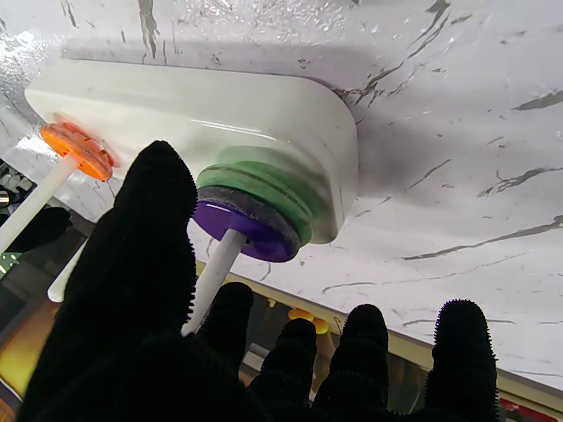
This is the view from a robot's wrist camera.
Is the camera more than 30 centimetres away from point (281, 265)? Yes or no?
Yes
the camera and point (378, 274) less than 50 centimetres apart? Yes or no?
Yes
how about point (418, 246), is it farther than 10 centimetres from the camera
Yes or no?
Yes
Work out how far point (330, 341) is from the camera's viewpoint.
62.5 centimetres
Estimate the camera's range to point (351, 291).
31.5 centimetres
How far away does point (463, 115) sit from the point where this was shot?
11.3 centimetres
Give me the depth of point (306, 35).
11.6 centimetres
